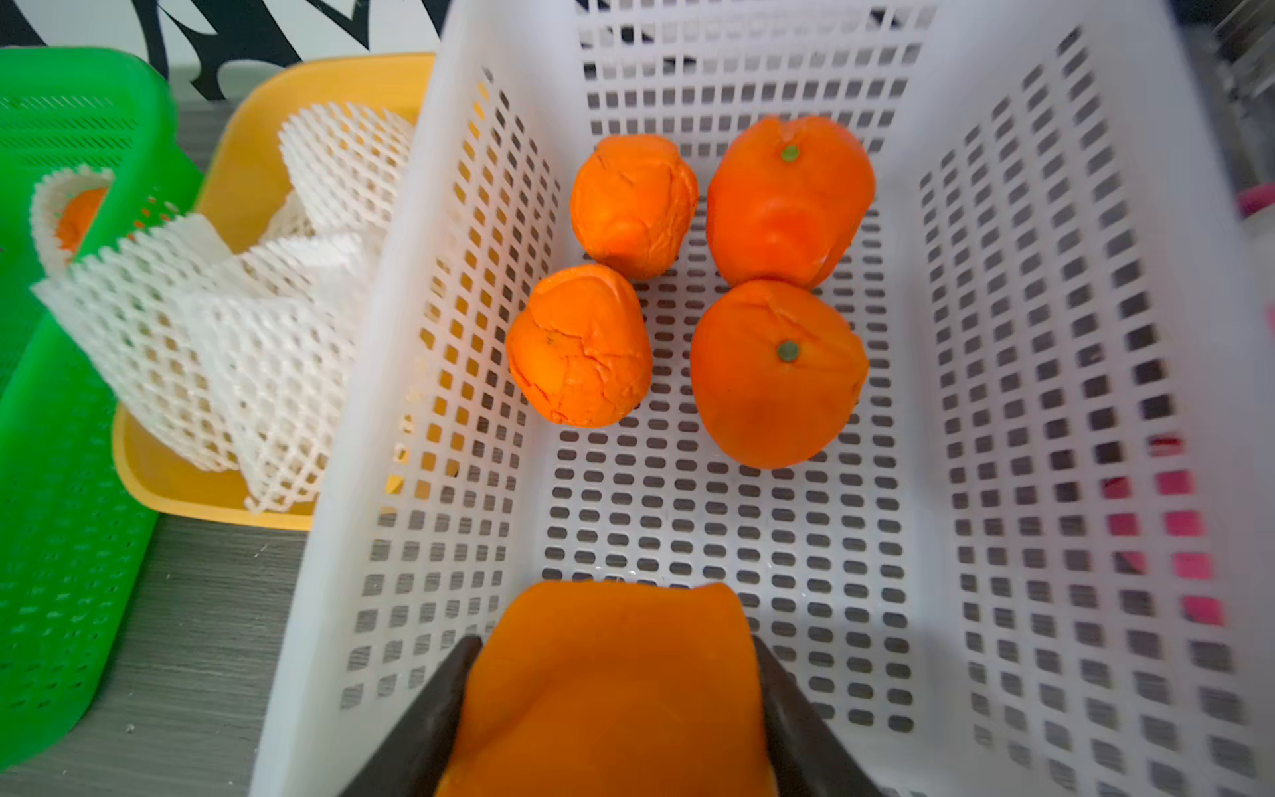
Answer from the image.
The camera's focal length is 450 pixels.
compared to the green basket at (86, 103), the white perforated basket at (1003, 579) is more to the right in this shot.
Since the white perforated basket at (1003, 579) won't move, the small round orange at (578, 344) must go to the right in the image to meet it.
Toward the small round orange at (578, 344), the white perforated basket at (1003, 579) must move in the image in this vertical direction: up.
